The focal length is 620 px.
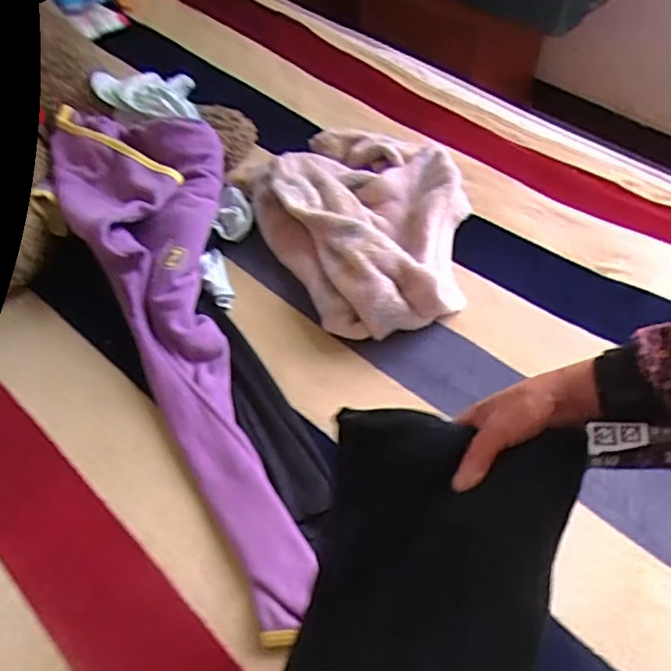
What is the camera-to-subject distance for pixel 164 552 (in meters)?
0.649

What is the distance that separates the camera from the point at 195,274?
84.0cm

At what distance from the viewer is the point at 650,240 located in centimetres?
89.8

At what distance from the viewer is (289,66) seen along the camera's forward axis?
126.9 centimetres

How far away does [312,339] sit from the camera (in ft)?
2.715

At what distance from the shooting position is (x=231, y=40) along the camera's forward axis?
136.1 cm

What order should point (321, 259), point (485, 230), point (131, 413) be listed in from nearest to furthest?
point (131, 413) → point (321, 259) → point (485, 230)

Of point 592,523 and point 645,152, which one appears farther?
point 645,152

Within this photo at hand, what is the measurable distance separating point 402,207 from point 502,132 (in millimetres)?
324

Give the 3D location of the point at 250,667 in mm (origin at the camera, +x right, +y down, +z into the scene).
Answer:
(-80, 312, 579)

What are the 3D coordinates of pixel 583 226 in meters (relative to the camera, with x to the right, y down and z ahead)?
(0.382, -0.168, 0.950)

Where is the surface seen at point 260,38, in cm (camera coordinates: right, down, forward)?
(-16.1, -63.4, 131.5)

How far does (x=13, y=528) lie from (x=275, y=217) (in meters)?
0.533

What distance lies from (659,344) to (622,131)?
1832mm

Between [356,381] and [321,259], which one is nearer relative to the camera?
[356,381]

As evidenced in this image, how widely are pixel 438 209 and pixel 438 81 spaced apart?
0.480m

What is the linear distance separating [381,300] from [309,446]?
20.6 centimetres

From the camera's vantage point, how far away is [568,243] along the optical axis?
0.923 meters

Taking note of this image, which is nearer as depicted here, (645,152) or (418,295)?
(418,295)

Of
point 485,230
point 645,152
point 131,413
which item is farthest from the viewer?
point 645,152

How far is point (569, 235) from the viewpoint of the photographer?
93.6 cm

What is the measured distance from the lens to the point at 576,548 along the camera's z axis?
643 mm

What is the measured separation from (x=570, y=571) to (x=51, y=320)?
72.1 cm
